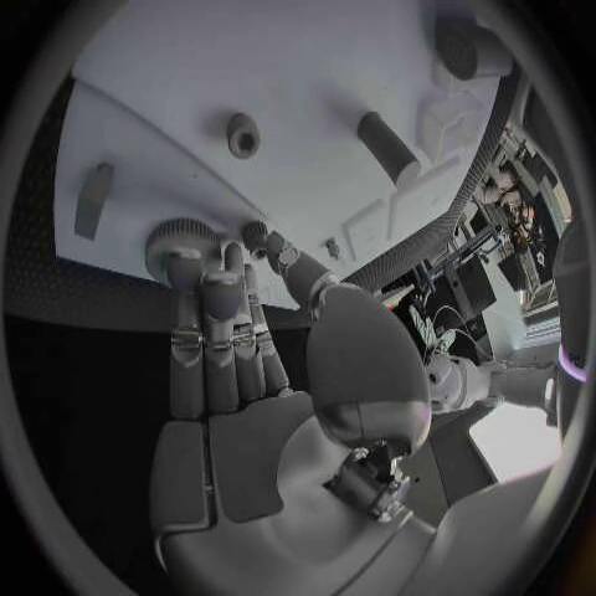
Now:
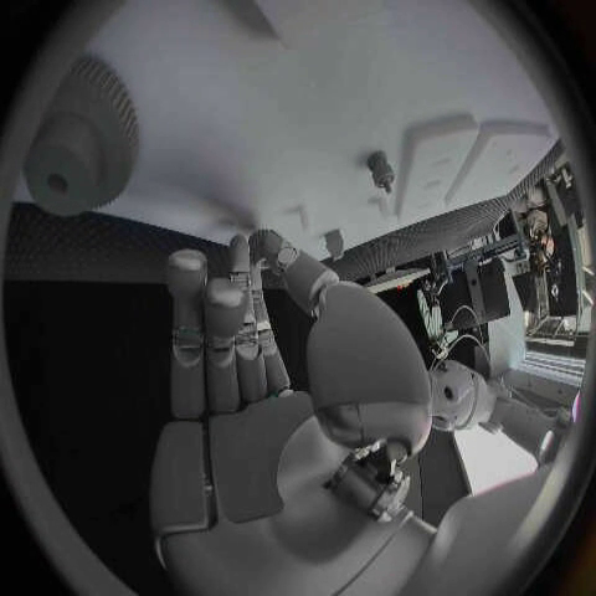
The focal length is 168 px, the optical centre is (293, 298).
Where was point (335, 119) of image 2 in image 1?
[304, 235]
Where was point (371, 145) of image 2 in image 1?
[325, 237]
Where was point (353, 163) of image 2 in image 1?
[317, 247]
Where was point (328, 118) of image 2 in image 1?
[301, 235]
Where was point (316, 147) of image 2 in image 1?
[296, 247]
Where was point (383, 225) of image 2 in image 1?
[349, 268]
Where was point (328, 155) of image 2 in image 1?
[303, 248]
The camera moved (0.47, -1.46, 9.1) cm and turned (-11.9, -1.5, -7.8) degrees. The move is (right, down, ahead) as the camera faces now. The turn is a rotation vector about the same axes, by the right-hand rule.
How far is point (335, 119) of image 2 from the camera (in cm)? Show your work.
In image 1: (304, 235)
Lens distortion: too large to triangulate
Depth ≈ 6.1 cm
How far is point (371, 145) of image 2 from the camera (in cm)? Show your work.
In image 1: (325, 237)
Lens distortion: too large to triangulate
Depth ≈ 7.7 cm
